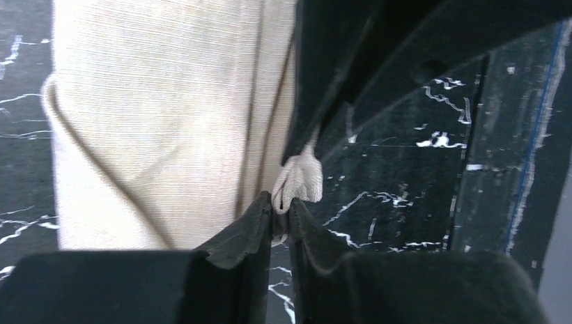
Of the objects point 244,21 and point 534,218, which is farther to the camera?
point 534,218

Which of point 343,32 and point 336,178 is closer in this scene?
point 343,32

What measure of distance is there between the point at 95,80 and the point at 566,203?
385 mm

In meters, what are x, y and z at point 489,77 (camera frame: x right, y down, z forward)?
(0.148, -0.061, 0.218)

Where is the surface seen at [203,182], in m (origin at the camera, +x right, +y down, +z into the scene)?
(-0.042, 0.010, 0.155)

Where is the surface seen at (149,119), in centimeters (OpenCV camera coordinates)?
(-6.5, -2.0, 14.2)

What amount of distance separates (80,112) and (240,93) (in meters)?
0.07

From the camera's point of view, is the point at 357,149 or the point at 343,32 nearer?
the point at 343,32

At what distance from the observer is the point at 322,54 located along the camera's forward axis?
8.7 centimetres

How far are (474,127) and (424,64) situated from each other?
178mm

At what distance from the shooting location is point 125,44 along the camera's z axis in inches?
5.24

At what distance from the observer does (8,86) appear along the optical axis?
5.15 inches

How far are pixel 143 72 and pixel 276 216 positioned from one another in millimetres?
90

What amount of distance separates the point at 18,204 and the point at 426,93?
241 millimetres

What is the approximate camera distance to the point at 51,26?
131 millimetres

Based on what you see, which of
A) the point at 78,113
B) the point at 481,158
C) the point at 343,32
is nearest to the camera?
the point at 343,32

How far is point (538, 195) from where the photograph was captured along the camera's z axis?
264 millimetres

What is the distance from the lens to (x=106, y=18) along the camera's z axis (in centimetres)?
12.9

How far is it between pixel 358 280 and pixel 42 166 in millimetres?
166

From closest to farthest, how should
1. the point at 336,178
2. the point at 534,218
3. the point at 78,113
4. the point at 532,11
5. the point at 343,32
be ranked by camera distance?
the point at 532,11
the point at 343,32
the point at 78,113
the point at 336,178
the point at 534,218

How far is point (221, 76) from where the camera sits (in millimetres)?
149

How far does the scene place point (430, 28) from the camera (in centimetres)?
6.8

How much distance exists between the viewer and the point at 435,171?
0.22 metres
